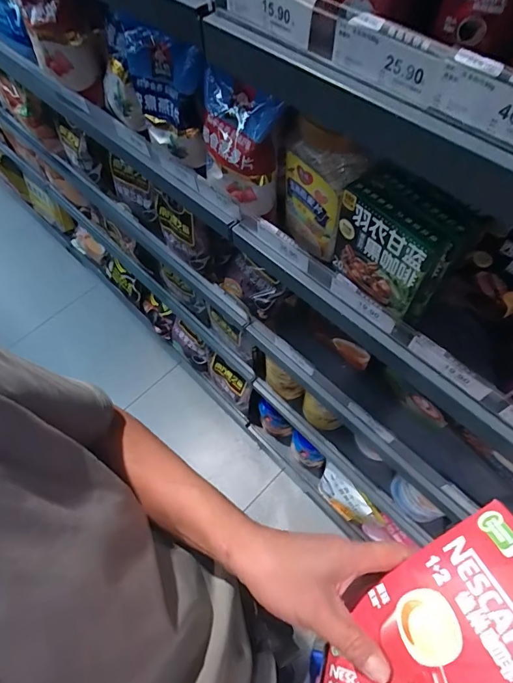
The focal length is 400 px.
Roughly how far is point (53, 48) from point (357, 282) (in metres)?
0.649

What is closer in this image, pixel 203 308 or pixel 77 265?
pixel 203 308

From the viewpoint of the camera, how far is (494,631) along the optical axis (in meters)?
0.250

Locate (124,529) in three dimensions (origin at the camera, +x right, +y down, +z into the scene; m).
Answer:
(-0.094, 0.134, 0.286)

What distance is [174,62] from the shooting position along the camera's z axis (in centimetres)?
52.5

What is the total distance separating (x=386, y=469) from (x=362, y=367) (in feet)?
1.096

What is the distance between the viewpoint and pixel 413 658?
0.877 ft

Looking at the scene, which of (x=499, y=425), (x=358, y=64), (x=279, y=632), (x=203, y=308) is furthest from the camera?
(x=203, y=308)

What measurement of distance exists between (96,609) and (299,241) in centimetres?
48.8

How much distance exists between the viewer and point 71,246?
176.5cm

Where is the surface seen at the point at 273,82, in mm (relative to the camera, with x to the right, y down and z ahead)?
(18, -282, 438)

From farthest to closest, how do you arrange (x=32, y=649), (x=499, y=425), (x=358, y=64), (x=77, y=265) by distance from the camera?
1. (x=77, y=265)
2. (x=499, y=425)
3. (x=358, y=64)
4. (x=32, y=649)

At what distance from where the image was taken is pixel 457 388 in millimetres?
481

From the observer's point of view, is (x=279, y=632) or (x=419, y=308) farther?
(x=419, y=308)

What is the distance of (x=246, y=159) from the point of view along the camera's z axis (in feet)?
1.660

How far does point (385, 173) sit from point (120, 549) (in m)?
0.423

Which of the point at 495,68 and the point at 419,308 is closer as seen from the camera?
the point at 495,68

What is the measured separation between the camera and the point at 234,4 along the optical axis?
0.352 meters

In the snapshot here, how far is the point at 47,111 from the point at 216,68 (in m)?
0.658

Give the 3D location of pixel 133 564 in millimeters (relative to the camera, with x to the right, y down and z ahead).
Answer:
(-84, 153, 275)

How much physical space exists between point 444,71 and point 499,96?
4.1cm

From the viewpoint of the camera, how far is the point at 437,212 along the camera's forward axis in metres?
0.401

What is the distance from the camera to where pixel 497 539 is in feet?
0.924
